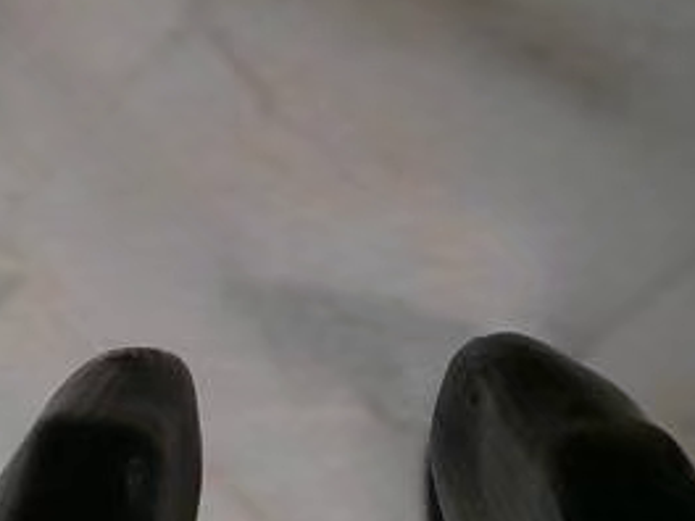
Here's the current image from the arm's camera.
depth to the spot at column 14, row 480 = 70 mm
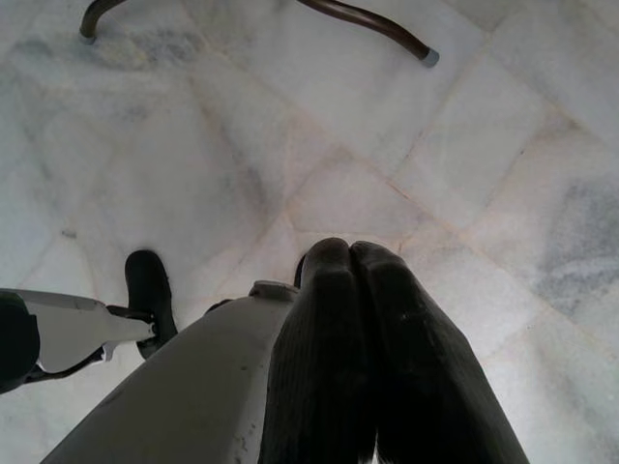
depth to the floor at column 289, row 144 = 663 mm
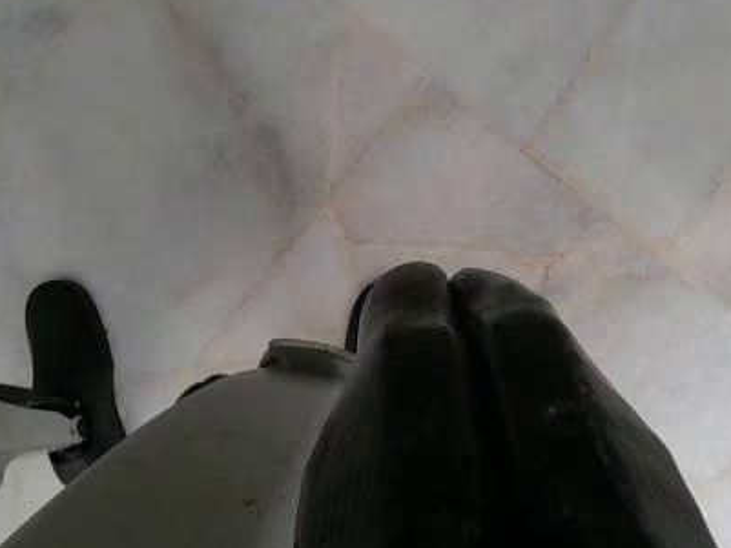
depth to the floor at column 666, row 35 = 619 mm
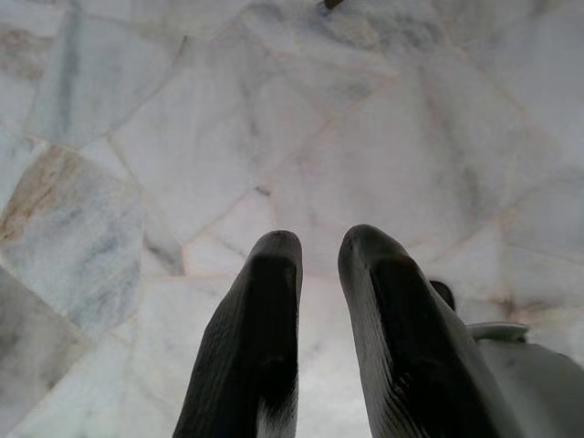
depth to the pale marble floor at column 183, row 137 = 787 mm
